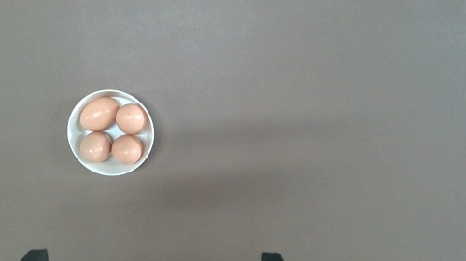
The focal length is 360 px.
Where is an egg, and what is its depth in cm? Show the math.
Location: (98, 116)
Edges: (80, 124), (118, 105)
Apparent size = sqrt((118 - 80)**2 + (124 - 105)**2) = 42 px
Actual size ~ 5.7 cm
Depth = focal length * actual size / apparent size = 360 * 5.7 / 42 = 48.9 cm
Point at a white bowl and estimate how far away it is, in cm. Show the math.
Location: (110, 167)
Edges: (67, 132), (153, 132)
Apparent size = 153 - 67 = 86 px
Actual size ~ 11.9 cm
Depth = focal length * actual size / apparent size = 360 * 11.9 / 86 = 49.8 cm
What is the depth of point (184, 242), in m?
0.56
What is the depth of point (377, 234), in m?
0.56
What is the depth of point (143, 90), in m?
0.53
